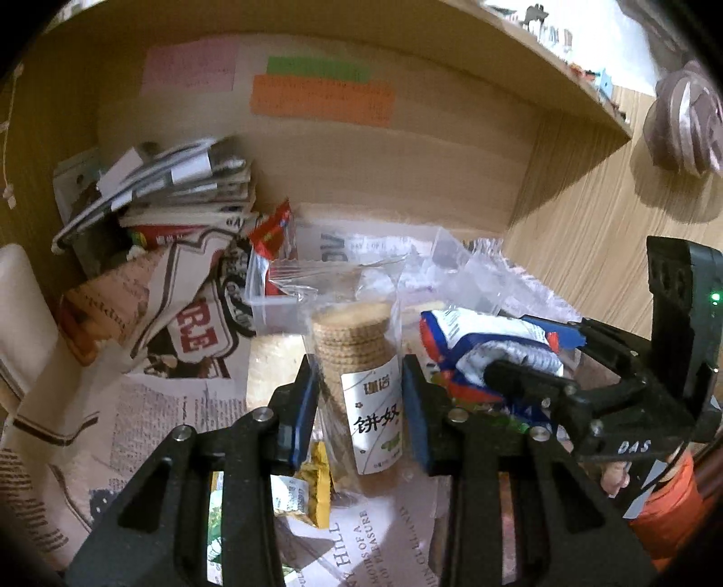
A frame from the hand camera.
Please determine how far apart the spot at pixel 457,151 and the spot at pixel 420,131 are. Measure in centimetres. Round it.
8 centimeters
The spot at pixel 484,85 from the spot at pixel 463,101, distance, in centimetres? Round it.
6 centimeters
I need to know which of the spot at pixel 202,373 and the spot at pixel 463,101 is farther from the camera.
the spot at pixel 463,101
Estimate depth: the spot at pixel 504,193. Measure in centimetres. Round it.
49 centimeters
How far from the camera would you say the spot at pixel 487,388 is, in centimetres? Round it.
13 centimeters
what depth is the spot at pixel 420,131 at
Measure in centimetres. Round it.
38 centimeters
